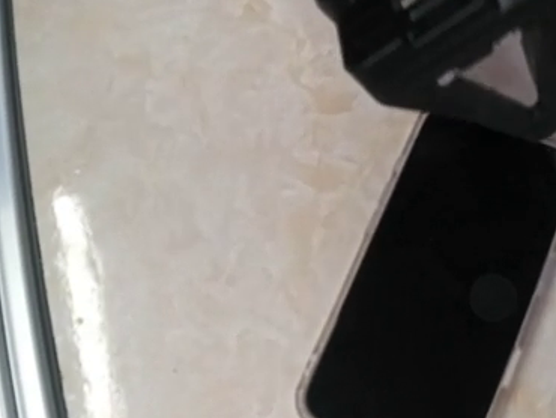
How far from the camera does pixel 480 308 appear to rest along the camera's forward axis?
305mm

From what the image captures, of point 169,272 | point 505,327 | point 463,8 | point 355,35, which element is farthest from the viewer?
point 169,272

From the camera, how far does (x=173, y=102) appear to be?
347 millimetres

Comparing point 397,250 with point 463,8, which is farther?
point 397,250

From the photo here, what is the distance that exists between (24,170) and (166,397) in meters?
0.12

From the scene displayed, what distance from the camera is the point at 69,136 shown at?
346mm

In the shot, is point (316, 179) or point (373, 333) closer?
point (373, 333)

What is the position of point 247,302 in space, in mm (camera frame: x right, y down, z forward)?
(-13, 39, 316)

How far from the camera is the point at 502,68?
340 mm

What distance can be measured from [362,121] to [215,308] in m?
0.10

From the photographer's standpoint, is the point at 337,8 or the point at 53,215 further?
the point at 53,215

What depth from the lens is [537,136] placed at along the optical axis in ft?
0.84

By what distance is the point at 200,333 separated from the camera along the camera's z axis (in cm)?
31.4

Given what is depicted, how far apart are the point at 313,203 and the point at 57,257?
0.370 ft

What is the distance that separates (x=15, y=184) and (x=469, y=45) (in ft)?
0.72

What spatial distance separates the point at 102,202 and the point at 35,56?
0.280 feet

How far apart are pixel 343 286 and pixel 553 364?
9.2cm

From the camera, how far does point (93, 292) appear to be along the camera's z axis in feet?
1.06

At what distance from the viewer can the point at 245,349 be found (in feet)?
1.02

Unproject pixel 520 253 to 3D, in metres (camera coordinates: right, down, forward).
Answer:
(0.102, 0.019, 0.311)

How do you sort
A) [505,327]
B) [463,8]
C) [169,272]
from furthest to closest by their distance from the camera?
[169,272] > [505,327] > [463,8]

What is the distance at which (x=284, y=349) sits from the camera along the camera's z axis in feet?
1.01

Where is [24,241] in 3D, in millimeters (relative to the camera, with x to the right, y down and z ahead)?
(-112, 14, 333)
